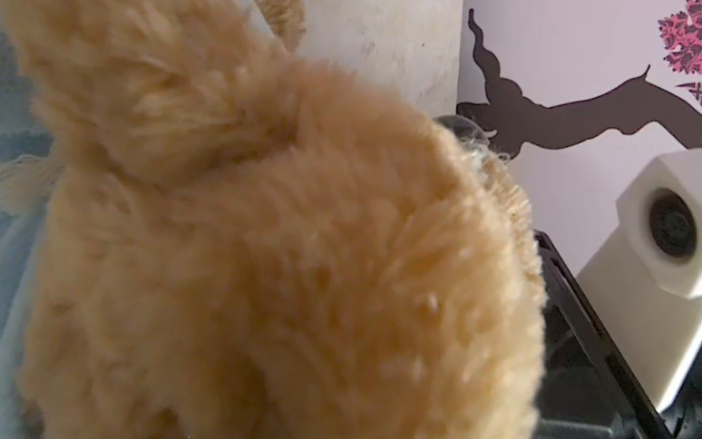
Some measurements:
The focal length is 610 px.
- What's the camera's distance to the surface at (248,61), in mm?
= 87
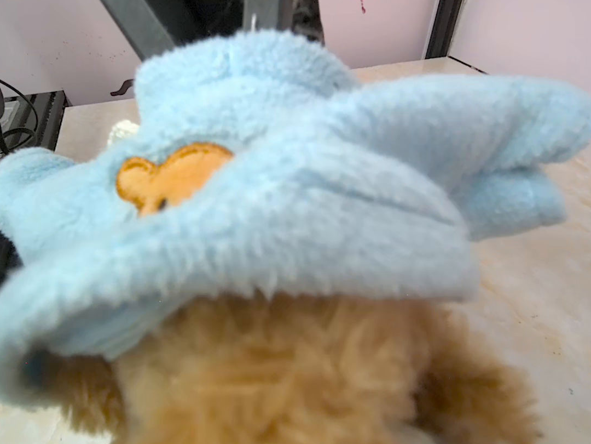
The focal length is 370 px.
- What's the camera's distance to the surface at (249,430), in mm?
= 59
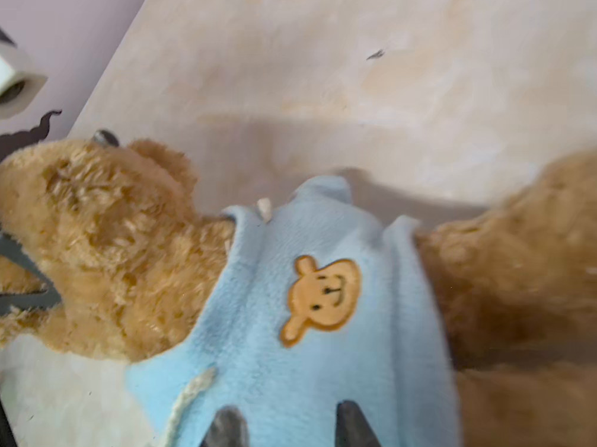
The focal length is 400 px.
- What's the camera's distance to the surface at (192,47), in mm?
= 486
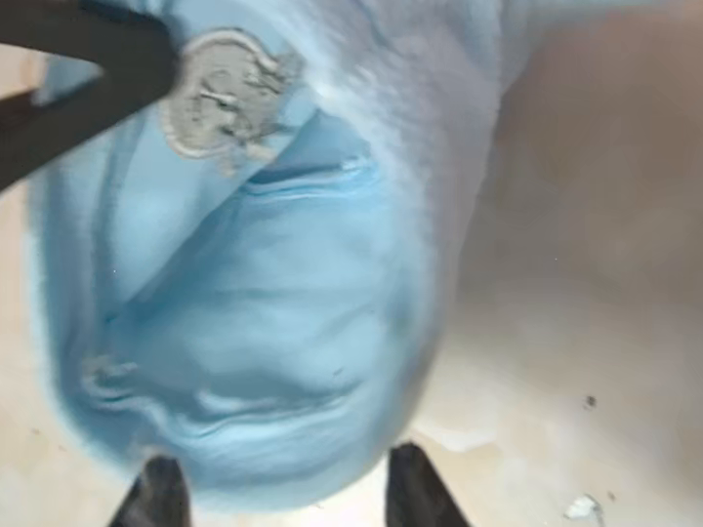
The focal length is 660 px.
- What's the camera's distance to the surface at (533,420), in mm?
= 175
